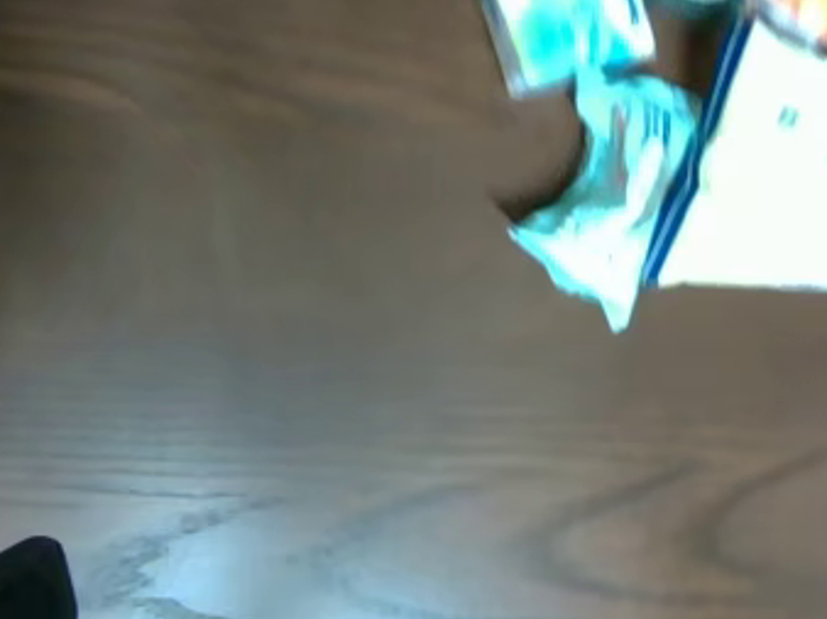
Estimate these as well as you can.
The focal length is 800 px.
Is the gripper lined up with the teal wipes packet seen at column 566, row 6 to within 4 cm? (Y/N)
N

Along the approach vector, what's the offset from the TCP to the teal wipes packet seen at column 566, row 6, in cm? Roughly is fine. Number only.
33

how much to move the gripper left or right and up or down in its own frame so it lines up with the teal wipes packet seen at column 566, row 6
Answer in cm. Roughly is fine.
right 6; up 3

